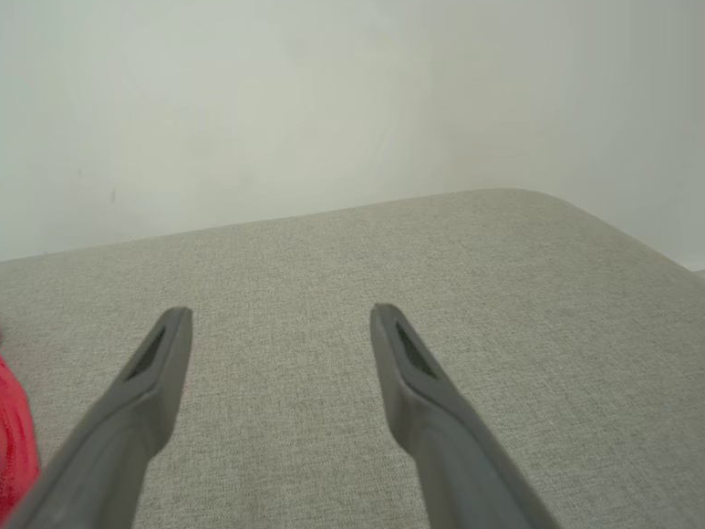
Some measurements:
- true distance the plain white wall @ (296, 81) to point (685, 477): 53 cm
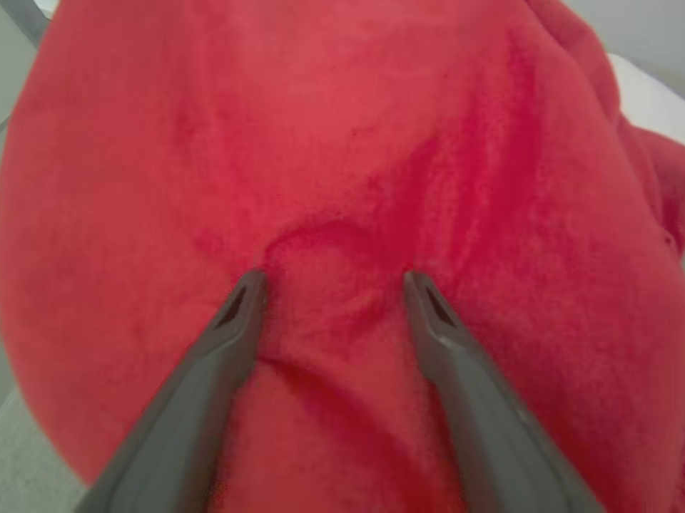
- true distance point (138, 464) to point (28, 434): 10 cm
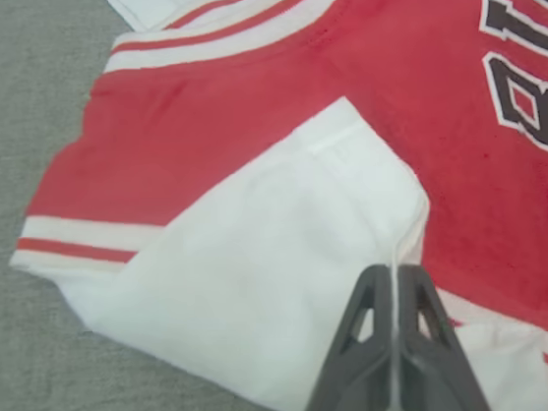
- true distance point (453, 282) to point (537, 382): 4 cm
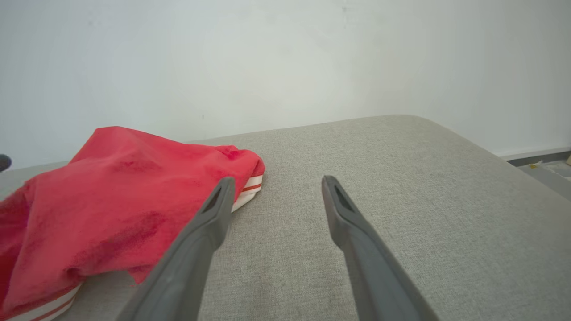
- true distance point (461, 57) to the garment @ (112, 192): 77 cm
